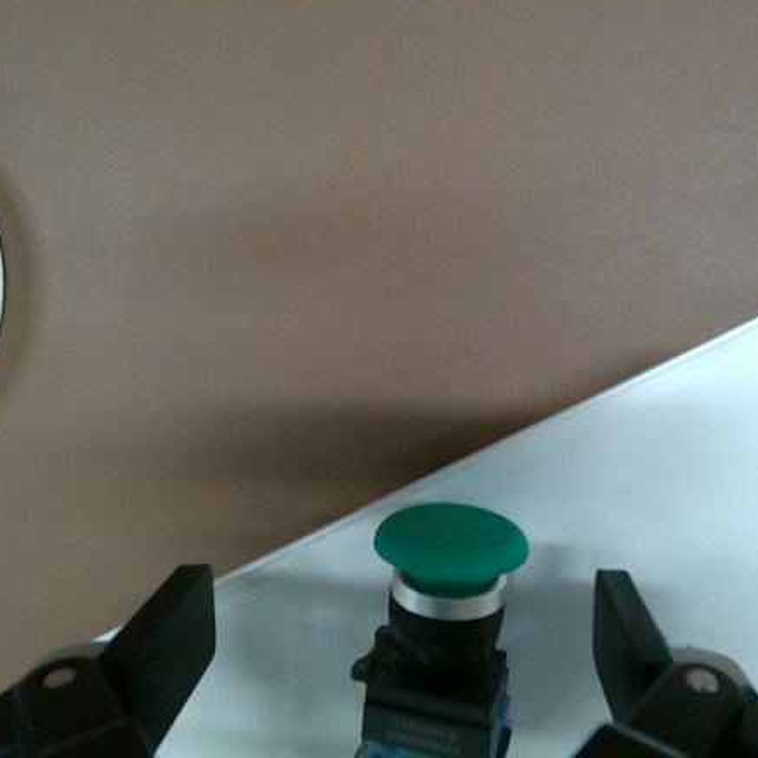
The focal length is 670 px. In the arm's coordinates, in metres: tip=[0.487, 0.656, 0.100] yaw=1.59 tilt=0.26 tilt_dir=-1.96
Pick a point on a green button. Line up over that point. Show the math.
Green button: pixel (453, 548)
Where the gripper would land: (411, 588)
Offset right in the picture: about 0.010 m
Offset up in the picture: about 0.009 m
Picture right, in the arm's axes = (cos(yaw), sin(yaw)) = (cos(1.59), sin(1.59)) = (-0.019, 1.000)
Picture up, in the arm's axes = (-sin(yaw), cos(yaw)) = (-1.000, -0.019)
Move = offset right * picture right + offset up * picture up = 0.010 * (-0.019, 1.000) + 0.009 * (-1.000, -0.019) = (-0.009, 0.010) m
New position = tip + move = (0.487, 0.656) + (-0.009, 0.010) = (0.478, 0.666) m
Length of the move = sqrt((-0.009)^2 + 0.010^2) = 0.013 m
Already lined up (within 0.02 m)? 0.013 < 0.02, so yes
